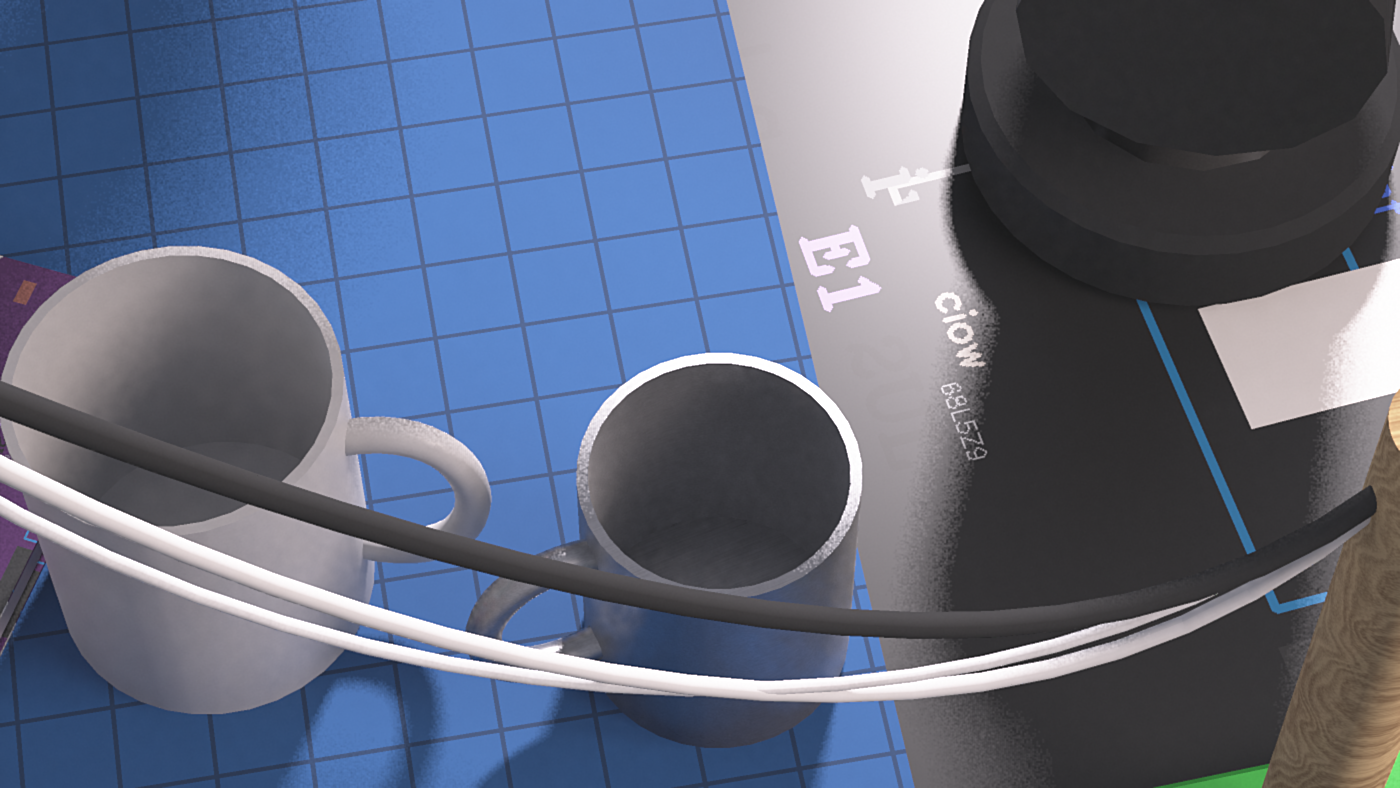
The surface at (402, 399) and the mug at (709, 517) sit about 0.101 m from each other.
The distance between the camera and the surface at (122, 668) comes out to 0.922 m.
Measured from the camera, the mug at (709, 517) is 0.963 m away.
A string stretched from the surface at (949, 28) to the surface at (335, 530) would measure 0.484 m.
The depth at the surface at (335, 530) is 0.627 m.
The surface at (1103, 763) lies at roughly 0.927 m from the camera.
